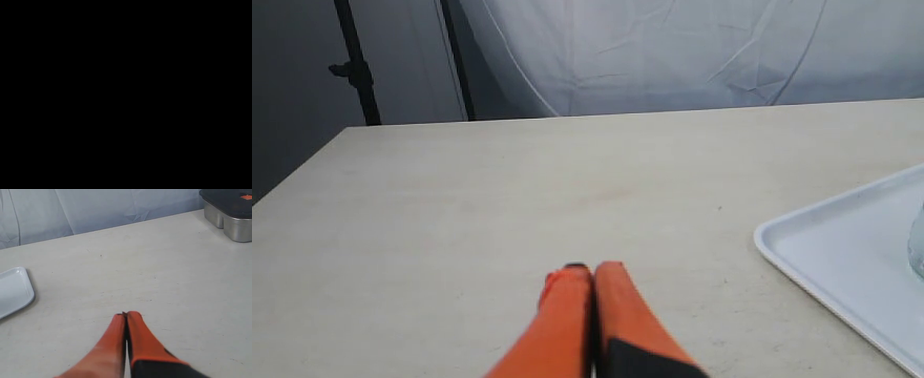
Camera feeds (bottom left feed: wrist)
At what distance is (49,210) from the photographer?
680mm

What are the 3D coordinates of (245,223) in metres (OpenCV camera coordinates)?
(0.256, -0.110, 0.418)

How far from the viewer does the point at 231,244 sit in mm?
451

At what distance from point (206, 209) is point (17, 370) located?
0.586 metres

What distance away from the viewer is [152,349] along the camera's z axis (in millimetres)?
77

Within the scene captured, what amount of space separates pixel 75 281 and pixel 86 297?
0.240 ft

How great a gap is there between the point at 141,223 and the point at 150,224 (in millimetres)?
36

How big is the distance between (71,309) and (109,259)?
17.7 centimetres

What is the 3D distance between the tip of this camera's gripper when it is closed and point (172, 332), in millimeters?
197

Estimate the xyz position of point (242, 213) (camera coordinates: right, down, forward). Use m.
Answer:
(0.248, -0.132, 0.418)

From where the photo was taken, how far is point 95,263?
0.498 m

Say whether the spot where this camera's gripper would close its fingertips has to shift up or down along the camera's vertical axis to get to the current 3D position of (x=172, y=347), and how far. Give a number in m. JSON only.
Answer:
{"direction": "down", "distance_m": 0.068}

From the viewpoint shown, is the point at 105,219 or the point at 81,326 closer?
the point at 81,326

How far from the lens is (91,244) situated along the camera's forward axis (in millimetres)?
589

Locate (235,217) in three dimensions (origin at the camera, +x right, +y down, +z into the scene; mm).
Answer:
(239, -125, 426)

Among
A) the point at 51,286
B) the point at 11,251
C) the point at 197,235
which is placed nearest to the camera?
the point at 51,286

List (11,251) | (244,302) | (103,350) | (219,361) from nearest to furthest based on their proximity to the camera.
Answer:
(103,350) < (219,361) < (244,302) < (11,251)

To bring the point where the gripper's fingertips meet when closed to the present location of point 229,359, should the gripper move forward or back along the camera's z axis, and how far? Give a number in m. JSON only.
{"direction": "forward", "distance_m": 0.131}

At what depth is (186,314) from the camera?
1.045 ft

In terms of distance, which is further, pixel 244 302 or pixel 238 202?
pixel 238 202

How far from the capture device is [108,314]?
0.350 metres

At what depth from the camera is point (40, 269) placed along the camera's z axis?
52.7 cm

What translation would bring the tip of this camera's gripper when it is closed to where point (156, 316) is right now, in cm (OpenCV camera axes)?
(5.0, 3.6, 20.5)

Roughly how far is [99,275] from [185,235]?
258 mm

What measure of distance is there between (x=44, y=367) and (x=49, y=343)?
0.136 ft

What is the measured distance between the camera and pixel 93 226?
0.718m

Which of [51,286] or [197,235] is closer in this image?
[51,286]
